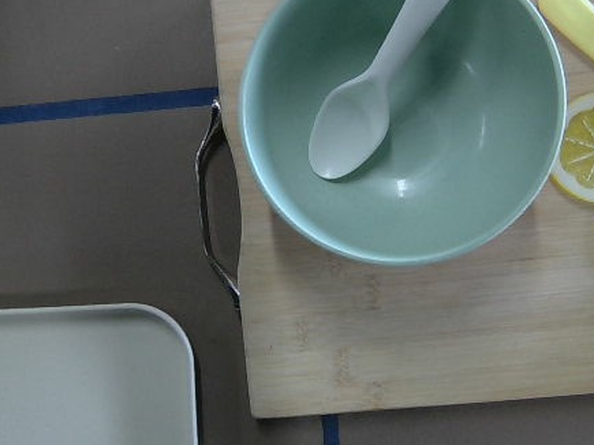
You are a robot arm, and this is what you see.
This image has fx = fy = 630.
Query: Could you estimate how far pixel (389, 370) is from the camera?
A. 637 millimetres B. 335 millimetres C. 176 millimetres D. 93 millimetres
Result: B.
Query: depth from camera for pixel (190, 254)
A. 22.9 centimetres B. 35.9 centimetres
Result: B.
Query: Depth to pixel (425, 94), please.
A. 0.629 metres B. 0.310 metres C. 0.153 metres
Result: B.
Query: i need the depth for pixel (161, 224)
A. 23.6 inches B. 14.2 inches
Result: B.
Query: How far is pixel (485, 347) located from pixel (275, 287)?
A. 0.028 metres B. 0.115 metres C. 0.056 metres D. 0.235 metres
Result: B.
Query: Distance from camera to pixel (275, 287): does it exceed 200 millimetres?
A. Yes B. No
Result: A.
